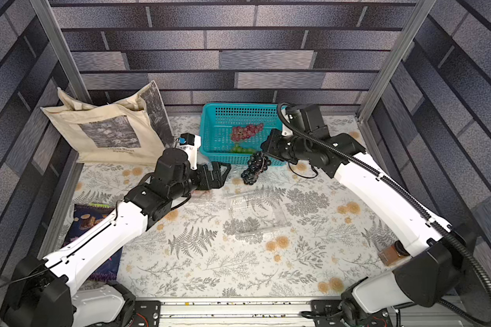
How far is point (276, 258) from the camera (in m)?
0.86
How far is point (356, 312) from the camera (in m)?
0.67
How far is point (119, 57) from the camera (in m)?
1.06
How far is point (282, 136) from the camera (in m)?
0.71
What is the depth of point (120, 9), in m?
0.93
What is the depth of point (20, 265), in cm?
42.3
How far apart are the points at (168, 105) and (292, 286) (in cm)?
83.3
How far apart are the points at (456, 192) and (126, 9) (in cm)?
112.3
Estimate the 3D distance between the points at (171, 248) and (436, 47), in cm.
101.7
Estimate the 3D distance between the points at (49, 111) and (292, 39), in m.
0.85
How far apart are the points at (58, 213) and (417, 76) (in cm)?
131.5
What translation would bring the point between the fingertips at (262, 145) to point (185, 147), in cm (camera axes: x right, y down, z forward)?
-20.8, 0.2, -9.1
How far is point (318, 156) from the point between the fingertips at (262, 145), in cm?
26.1
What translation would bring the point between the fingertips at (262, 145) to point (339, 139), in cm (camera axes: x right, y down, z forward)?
10.9, -1.7, -24.4
